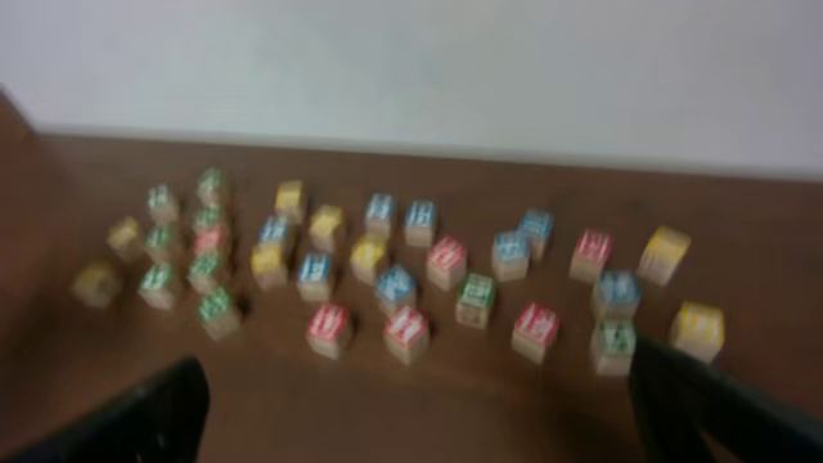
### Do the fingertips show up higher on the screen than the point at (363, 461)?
Yes.

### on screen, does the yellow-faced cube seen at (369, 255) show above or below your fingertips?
Above.

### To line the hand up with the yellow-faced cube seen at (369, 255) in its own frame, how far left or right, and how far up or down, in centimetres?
Left: 4.3 centimetres / down: 14.1 centimetres.

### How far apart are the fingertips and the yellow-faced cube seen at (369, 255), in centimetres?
Approx. 35.8 centimetres.

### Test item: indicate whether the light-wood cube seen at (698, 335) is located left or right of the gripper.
Right.

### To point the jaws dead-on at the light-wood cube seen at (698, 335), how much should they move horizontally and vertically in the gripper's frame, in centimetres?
Right: 23.8 centimetres / down: 14.9 centimetres.

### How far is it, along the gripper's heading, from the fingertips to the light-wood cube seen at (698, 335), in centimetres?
Approx. 20.3 centimetres.

